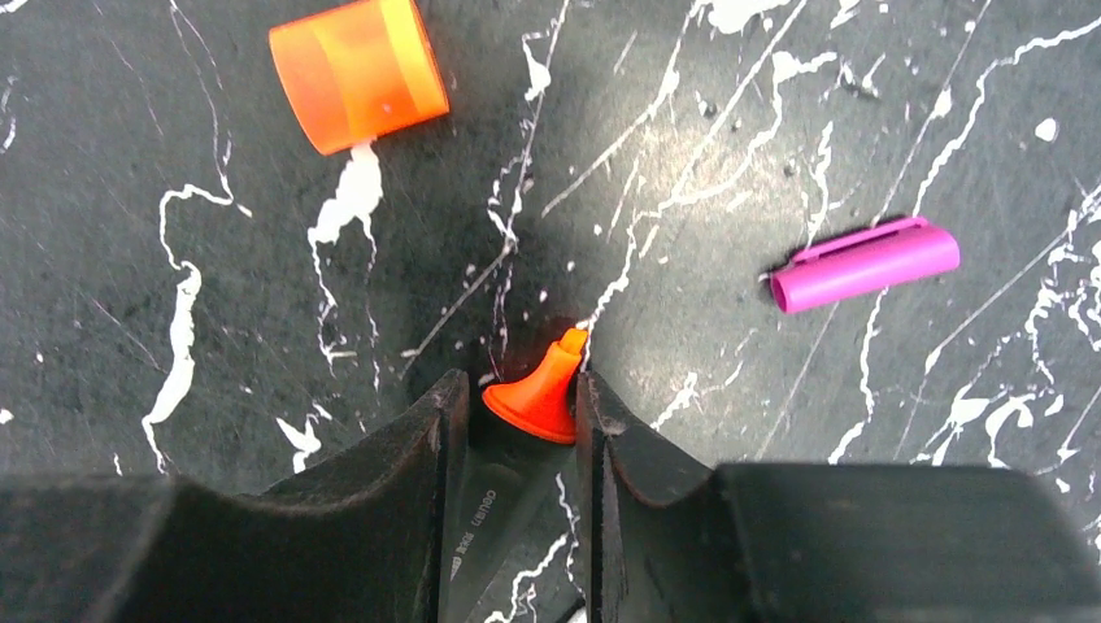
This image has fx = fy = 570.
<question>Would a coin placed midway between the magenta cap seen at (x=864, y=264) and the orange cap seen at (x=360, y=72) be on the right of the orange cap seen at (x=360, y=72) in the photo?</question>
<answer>yes</answer>
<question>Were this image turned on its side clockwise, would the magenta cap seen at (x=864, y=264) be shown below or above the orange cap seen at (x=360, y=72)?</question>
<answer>below</answer>
